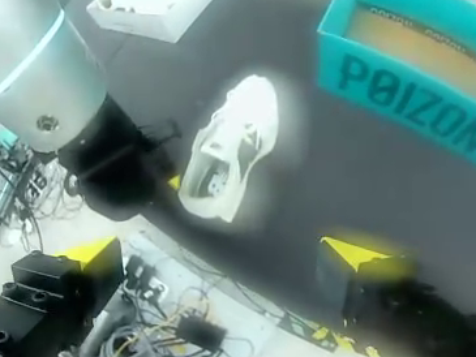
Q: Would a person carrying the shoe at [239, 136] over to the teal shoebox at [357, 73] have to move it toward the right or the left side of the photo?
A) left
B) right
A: B
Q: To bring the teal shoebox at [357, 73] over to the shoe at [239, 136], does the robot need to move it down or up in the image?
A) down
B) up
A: A
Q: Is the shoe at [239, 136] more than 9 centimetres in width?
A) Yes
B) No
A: A
